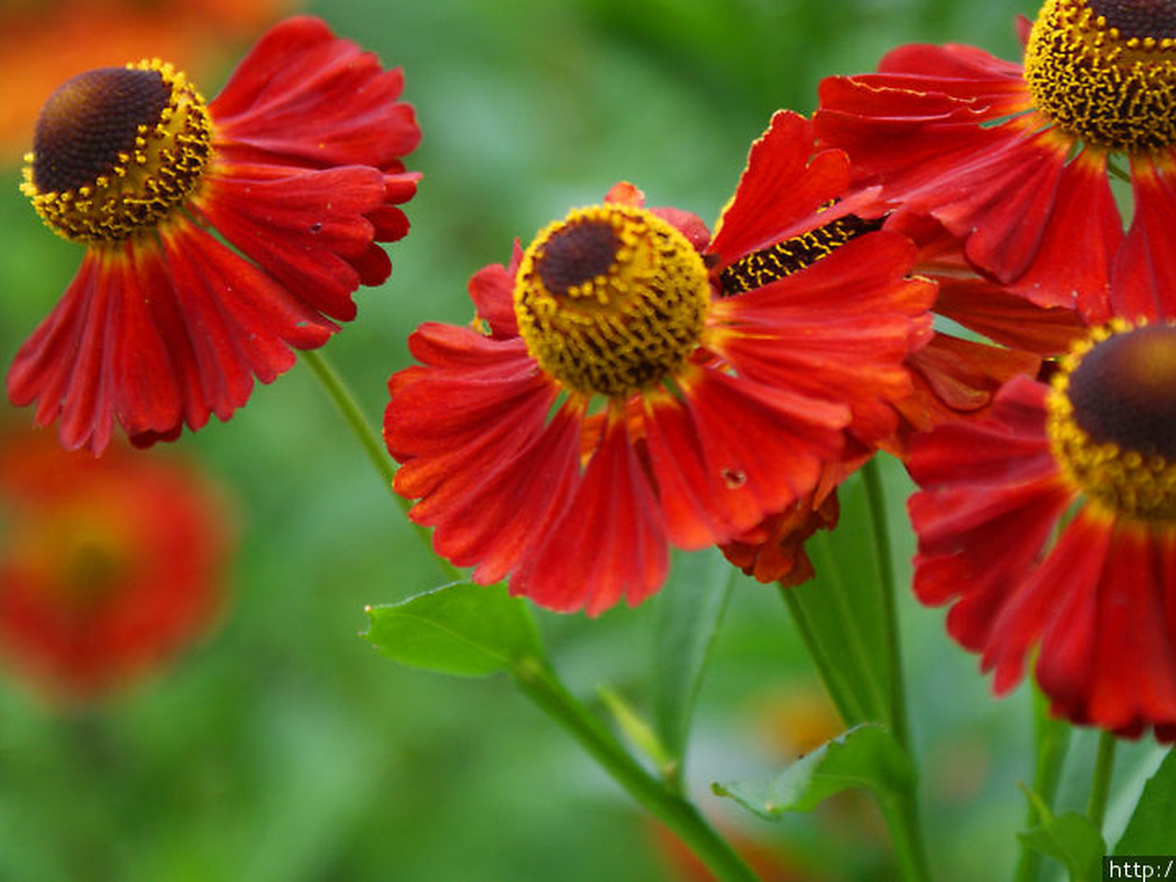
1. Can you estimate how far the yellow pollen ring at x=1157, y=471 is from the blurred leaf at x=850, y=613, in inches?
1.9 inches
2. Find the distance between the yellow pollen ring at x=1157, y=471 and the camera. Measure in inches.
7.6 inches
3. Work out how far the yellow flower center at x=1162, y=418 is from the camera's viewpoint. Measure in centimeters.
19.2 centimeters
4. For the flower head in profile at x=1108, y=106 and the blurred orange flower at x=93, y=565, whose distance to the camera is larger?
the blurred orange flower
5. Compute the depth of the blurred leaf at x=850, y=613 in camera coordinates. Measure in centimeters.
23.3 centimeters
